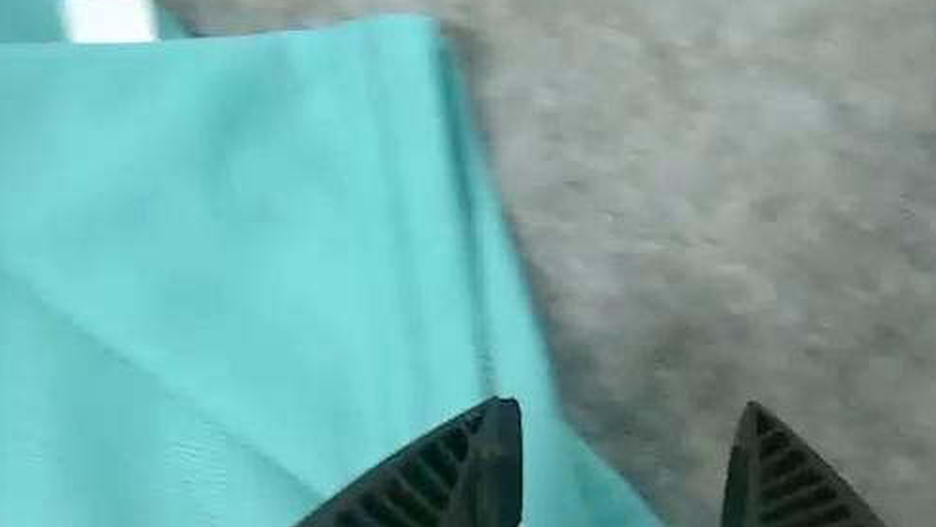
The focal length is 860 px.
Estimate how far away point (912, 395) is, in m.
0.193
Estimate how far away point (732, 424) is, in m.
0.187
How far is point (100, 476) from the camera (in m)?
0.164
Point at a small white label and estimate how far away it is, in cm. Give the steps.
Position in the image: (106, 16)
Opposite edges: (63, 19), (156, 14)
Span in the image = sqrt((156 - 63)^2 + (19 - 14)^2) = 93 px
Real span: about 1.7 cm
Distance from the camera = focal length * real span / span in the image = 860 * 1.7 / 93 = 15.7 cm
